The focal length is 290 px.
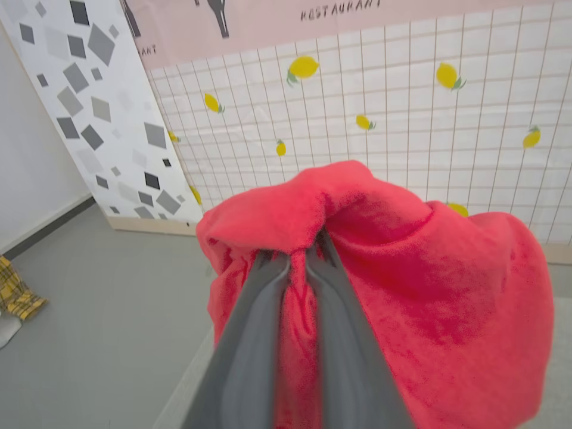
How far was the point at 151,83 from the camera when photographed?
0.820m

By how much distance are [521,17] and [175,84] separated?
2.632ft

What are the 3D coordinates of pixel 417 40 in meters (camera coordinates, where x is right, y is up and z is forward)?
(0.268, 0.356, 0.570)

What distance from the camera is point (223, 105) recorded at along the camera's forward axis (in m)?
0.791

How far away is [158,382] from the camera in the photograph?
0.710m

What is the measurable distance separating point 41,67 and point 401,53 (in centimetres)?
112.1

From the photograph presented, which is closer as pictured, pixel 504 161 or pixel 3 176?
pixel 504 161

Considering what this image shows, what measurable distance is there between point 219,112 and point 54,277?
0.977 meters

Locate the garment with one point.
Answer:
(417,280)

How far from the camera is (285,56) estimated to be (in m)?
0.668

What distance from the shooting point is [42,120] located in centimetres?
136.7

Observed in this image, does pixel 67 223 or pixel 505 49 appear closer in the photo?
pixel 505 49

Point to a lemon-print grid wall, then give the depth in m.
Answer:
(441, 107), 0.628 m

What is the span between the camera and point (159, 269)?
3.475ft

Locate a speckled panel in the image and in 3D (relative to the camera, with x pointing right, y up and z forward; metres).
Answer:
(101,107), at (-0.609, 0.354, 0.930)

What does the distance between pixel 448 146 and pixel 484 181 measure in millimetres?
128

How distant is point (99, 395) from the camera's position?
70.8cm

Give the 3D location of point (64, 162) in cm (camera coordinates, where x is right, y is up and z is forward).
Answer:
(-116.9, 27.2, 148.8)

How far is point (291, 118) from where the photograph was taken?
750 millimetres

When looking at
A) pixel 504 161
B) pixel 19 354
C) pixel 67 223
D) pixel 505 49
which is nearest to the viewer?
pixel 505 49
